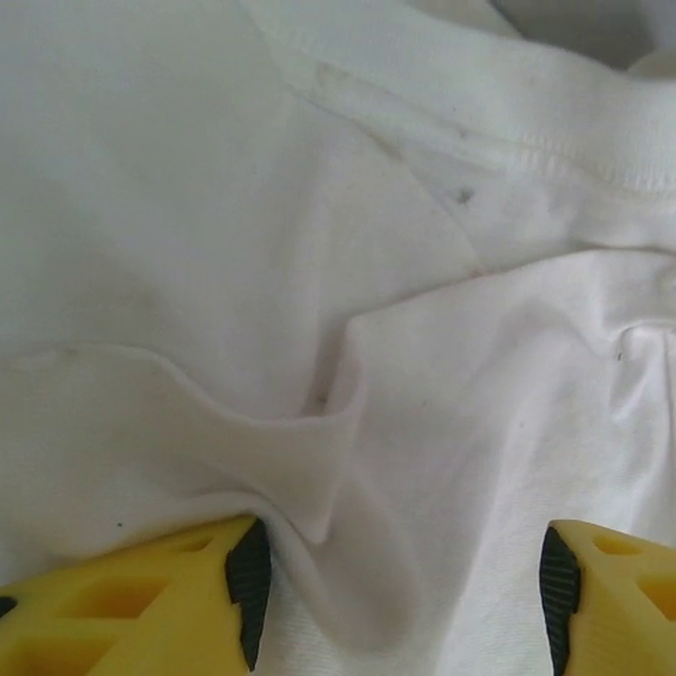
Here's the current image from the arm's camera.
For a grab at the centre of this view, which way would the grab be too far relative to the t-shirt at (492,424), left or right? left
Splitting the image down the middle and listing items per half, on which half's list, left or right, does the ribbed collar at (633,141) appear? right
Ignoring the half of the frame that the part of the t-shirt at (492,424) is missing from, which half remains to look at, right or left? right
